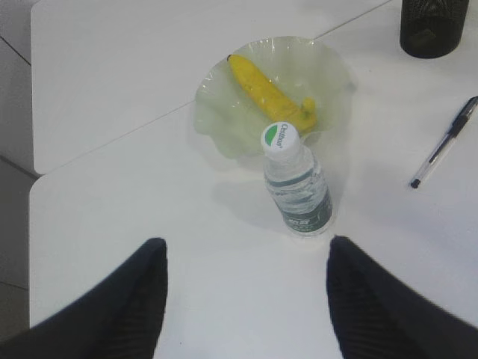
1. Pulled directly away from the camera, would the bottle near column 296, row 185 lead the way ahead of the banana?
No.
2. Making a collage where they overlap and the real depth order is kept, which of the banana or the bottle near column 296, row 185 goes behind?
The banana.
